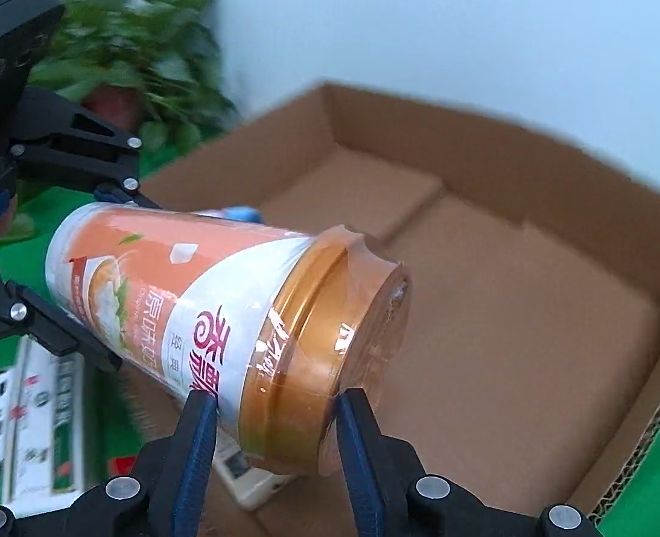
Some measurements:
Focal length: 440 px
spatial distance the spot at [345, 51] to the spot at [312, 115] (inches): 6.1
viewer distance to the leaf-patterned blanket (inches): no leaf-patterned blanket in this image
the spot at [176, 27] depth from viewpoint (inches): 23.7
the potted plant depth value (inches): 22.7
